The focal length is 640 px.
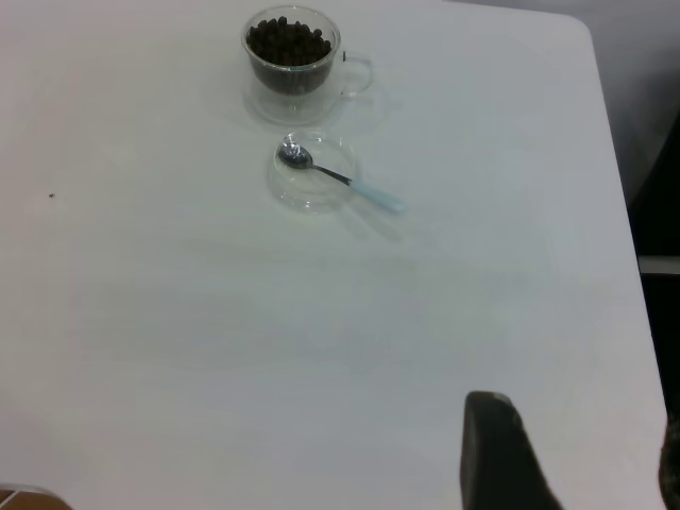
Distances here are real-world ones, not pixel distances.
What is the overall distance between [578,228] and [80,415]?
43.5 centimetres

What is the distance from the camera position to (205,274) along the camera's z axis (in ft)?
1.724

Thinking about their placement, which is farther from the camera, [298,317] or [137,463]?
[298,317]

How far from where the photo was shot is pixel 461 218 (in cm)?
57.4

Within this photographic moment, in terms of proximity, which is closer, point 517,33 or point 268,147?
point 268,147

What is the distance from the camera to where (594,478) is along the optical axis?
0.461 metres

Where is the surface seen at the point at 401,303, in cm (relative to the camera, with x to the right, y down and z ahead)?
(5.4, 3.4, 52.5)

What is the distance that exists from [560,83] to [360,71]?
20.7 cm

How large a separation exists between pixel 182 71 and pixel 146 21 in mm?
83

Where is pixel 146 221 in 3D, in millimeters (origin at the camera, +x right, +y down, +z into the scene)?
(-159, -34, 548)

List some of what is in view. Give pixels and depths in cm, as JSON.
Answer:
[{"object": "blue spoon", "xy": [341, 180], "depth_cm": 58.6}, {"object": "coffee cup", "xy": [293, 52], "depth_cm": 57.3}]

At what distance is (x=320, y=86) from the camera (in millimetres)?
646

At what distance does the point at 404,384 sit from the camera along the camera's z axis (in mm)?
488

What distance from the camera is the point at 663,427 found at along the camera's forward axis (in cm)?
48.6

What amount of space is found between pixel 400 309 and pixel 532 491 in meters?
0.432

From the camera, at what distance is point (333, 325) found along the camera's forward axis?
50.9 centimetres

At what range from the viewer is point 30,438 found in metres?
0.449

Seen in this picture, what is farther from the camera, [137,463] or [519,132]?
[519,132]
